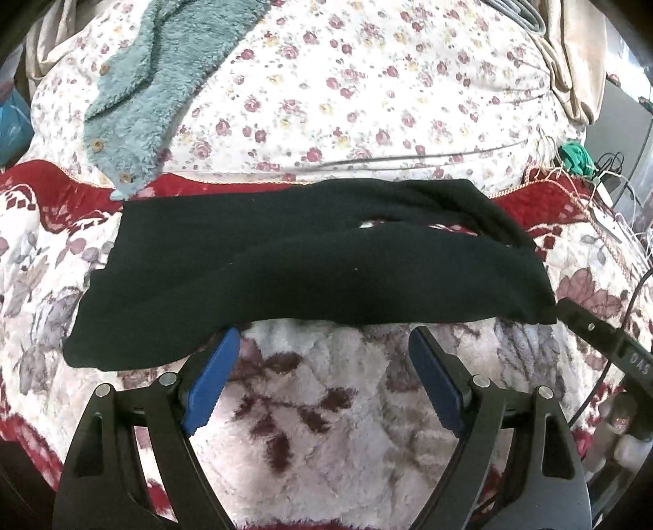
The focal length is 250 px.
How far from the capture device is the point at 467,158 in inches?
15.00

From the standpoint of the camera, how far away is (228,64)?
0.986 feet

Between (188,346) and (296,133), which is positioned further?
(296,133)

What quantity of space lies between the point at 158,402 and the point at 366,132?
1.361ft

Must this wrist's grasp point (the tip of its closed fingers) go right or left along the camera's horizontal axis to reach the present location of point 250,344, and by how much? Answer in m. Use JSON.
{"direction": "left", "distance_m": 0.054}

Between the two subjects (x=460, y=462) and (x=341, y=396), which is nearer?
(x=460, y=462)

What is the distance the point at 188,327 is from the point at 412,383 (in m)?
0.175

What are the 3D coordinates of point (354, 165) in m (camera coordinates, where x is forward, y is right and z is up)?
(0.380, 0.050, 0.163)

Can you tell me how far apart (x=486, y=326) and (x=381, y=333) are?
113 mm

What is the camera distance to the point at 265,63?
30.9cm

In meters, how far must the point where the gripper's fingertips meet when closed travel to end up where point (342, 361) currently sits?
0.058

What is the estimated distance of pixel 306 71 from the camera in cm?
32.4

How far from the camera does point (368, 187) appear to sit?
0.329 m

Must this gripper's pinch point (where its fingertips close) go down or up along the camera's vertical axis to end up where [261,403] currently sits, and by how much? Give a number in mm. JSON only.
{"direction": "down", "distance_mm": 58}

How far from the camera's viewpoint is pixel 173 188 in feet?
1.092

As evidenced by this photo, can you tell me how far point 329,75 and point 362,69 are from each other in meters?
0.062

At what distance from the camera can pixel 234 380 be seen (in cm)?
15.6

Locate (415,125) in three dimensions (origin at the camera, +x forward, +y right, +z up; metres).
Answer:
(0.360, 0.158, 0.242)

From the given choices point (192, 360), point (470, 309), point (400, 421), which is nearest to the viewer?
point (192, 360)

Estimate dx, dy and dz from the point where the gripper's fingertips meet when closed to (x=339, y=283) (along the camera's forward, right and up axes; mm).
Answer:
(58, 13, 22)

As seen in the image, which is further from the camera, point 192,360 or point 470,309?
point 470,309

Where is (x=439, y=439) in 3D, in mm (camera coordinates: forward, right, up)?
(136, 84, -125)

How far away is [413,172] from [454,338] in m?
0.302

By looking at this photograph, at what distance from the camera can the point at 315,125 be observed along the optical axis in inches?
13.80

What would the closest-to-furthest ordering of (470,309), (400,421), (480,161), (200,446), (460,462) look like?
(460,462) → (200,446) → (400,421) → (470,309) → (480,161)

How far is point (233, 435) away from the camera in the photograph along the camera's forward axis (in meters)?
0.130

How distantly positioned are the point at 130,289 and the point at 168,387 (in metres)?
0.181
